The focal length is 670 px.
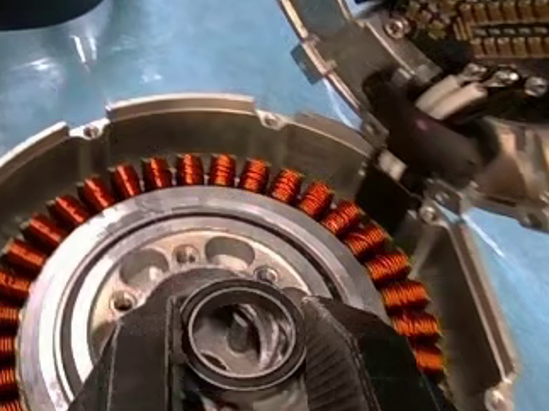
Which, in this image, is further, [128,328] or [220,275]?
[220,275]

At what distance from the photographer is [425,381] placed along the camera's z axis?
7.7 centimetres

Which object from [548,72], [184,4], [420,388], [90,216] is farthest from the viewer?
[184,4]

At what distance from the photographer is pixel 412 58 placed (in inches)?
4.40

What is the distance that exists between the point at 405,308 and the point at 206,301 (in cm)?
3.6

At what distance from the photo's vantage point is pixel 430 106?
110mm

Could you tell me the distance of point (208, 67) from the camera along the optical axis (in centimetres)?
18.7

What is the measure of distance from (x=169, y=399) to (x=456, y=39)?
2.67 inches

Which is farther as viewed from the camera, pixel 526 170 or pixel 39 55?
pixel 39 55

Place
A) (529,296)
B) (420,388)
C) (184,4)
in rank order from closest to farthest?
(420,388), (529,296), (184,4)

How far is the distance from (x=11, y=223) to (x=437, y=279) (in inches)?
2.98

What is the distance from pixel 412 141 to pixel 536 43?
2.8 cm

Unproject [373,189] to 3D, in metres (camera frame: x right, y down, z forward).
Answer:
(0.018, -0.003, 0.128)

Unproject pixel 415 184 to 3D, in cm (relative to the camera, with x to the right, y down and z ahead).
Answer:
(2.4, -0.3, 12.3)

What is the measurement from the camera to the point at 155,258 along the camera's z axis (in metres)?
0.113

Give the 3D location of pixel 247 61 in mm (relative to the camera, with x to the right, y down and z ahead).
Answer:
(-8, -39, 189)

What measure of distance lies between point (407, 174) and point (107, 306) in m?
0.056

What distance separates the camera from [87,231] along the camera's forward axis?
11.5cm

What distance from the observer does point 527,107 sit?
100 millimetres

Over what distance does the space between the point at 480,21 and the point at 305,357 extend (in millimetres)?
52

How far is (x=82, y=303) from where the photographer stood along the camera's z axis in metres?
0.106

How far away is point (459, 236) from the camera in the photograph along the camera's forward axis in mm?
119

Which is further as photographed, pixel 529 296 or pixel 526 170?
pixel 529 296
